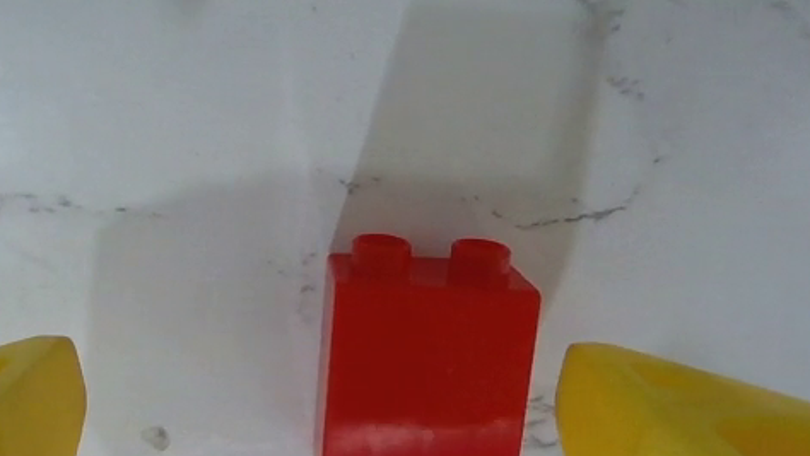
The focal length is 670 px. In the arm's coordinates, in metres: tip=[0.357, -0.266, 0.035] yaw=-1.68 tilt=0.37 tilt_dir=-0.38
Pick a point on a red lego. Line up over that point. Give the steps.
Red lego: pixel (428, 371)
Where the gripper would land: (316, 357)
Error right in the image ≈ 0.017 m
Error up in the image ≈ -0.002 m
Image right, in the arm's axes = (cos(yaw), sin(yaw)) = (cos(-1.68), sin(-1.68)) = (-0.109, -0.994)
Image up, in the arm's axes = (-sin(yaw), cos(yaw)) = (0.994, -0.109)
Move = error right × image right + error up × image up = 0.017 × (-0.109, -0.994) + (-0.002) × (0.994, -0.109) = (-0.004, -0.017) m
Target = tip + move = (0.357, -0.266) + (-0.004, -0.017) = (0.353, -0.283) m
Length of the move = √((-0.004)² + (-0.017)²) = 0.017 m
Already lined up (within 0.02 m)? 0.017 < 0.02, so yes
